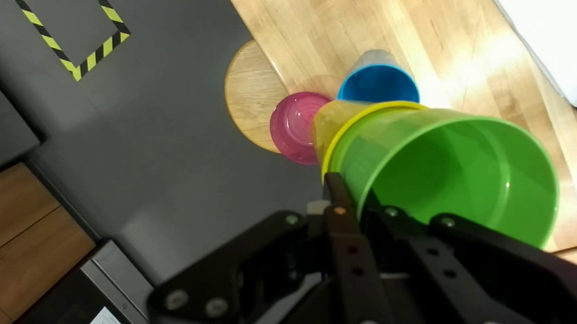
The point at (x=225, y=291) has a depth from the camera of 8.6 centimetres.
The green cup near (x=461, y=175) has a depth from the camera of 20.5 centimetres.
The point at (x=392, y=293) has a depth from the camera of 8.8 centimetres.
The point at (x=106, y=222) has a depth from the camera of 234.4 centimetres.
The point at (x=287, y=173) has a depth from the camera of 180.5 centimetres.
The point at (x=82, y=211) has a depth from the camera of 234.8 centimetres.
